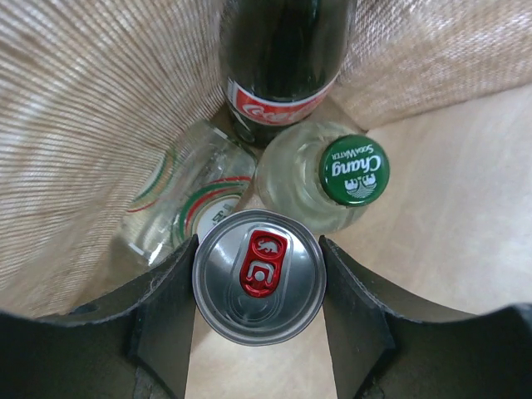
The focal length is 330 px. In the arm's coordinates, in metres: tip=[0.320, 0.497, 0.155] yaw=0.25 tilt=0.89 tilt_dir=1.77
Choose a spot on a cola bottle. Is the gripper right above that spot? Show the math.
Cola bottle: pixel (283, 46)
Spot straight below the gripper: (260, 245)
Offset right in the picture ≈ 0.005 m
Offset up in the picture ≈ 0.070 m
Picture right, in the arm's axes = (cos(yaw), sin(yaw)) = (cos(0.25), sin(0.25)) = (0.969, 0.247)
Picture up, in the arm's axes = (-sin(yaw), cos(yaw)) = (-0.247, 0.969)
Move = offset right × picture right + offset up × picture up = 0.005 × (0.969, 0.247) + 0.070 × (-0.247, 0.969) = (-0.012, 0.069) m
Goal = tip + move = (0.320, 0.497) + (-0.012, 0.069) = (0.308, 0.566) m
Length of the move = √((-0.012)² + 0.069²) = 0.070 m
Lined up (within 0.02 m)? 0.070 ≥ 0.02, so no
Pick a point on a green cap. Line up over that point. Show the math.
Green cap: pixel (353, 162)
Spot straight below the gripper: (260, 245)
Offset right in the picture ≈ 0.030 m
Offset up in the picture ≈ 0.034 m
Picture right, in the arm's axes = (cos(yaw), sin(yaw)) = (cos(0.25), sin(0.25)) = (0.969, 0.247)
Picture up, in the arm's axes = (-sin(yaw), cos(yaw)) = (-0.247, 0.969)
Move = offset right × picture right + offset up × picture up = 0.030 × (0.969, 0.247) + 0.034 × (-0.247, 0.969) = (0.021, 0.040) m
Goal = tip + move = (0.320, 0.497) + (0.021, 0.040) = (0.341, 0.537) m
Length of the move = √(0.021² + 0.040²) = 0.045 m
Lined up before moving (within 0.02 m)? 0.045 ≥ 0.02, so no
